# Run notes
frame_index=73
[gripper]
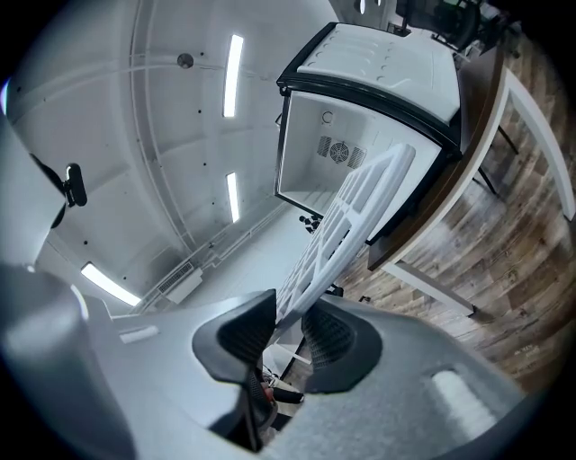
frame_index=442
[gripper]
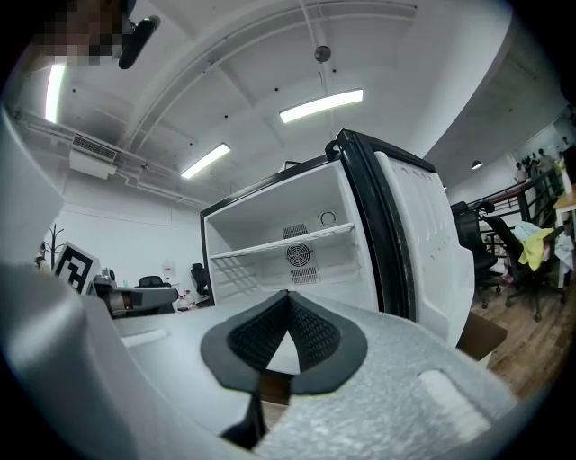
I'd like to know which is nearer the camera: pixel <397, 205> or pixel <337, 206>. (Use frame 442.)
Pixel <397, 205>.
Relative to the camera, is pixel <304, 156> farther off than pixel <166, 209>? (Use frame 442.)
Yep.
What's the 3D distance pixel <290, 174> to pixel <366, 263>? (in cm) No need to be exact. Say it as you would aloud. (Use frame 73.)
Two hundred twenty-nine centimetres.
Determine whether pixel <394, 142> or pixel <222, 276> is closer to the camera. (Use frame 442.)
Pixel <222, 276>.
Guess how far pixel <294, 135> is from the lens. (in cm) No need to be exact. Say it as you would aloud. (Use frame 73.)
Forty-one centimetres.
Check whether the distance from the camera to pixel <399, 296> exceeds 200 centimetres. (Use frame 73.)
Nope.
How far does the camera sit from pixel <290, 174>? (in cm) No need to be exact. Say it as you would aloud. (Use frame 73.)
Fifty-two centimetres.
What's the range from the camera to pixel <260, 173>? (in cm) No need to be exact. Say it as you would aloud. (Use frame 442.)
Four hundred seventeen centimetres.
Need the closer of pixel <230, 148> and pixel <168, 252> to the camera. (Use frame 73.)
Pixel <168, 252>.
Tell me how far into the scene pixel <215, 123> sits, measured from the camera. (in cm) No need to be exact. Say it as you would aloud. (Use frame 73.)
Two hundred fourteen centimetres.
